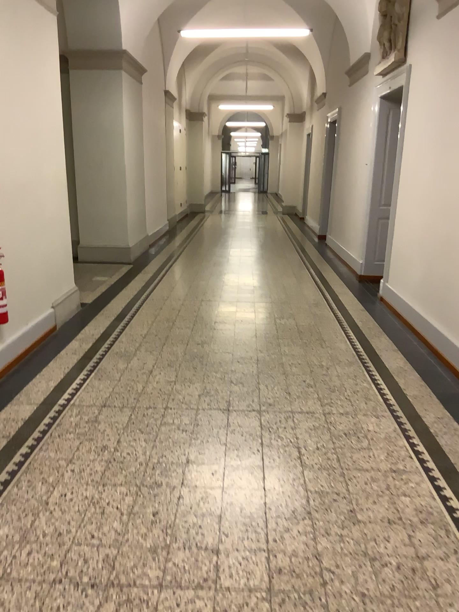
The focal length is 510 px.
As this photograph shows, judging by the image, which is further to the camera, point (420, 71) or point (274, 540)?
point (420, 71)

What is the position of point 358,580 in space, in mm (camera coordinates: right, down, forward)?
(487, 1054, 1906)

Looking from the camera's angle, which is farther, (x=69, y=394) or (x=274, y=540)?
(x=69, y=394)

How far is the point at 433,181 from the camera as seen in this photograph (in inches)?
181

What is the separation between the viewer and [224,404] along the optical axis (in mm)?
3291

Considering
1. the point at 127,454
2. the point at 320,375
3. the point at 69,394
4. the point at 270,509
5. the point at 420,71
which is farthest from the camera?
the point at 420,71

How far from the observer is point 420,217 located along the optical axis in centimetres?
478

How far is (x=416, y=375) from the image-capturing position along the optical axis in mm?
3807

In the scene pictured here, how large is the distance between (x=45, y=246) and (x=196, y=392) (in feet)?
6.59

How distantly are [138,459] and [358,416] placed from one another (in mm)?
1376

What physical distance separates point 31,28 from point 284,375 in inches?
135

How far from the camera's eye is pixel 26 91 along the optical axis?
4.03 metres

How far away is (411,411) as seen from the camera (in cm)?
322

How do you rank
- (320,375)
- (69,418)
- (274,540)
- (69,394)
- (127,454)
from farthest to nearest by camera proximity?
(320,375), (69,394), (69,418), (127,454), (274,540)

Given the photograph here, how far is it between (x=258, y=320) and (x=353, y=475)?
2529mm

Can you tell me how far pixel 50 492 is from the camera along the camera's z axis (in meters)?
2.37

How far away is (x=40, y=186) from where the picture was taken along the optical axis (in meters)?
4.30

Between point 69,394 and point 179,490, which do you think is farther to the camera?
point 69,394

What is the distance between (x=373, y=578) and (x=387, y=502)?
0.49 metres

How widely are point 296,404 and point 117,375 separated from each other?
1309 mm

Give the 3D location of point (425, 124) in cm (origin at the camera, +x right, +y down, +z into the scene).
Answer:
(180, -160, 465)

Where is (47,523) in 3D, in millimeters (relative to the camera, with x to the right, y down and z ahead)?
(-770, 955, 2170)

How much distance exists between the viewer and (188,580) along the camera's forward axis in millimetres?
1893
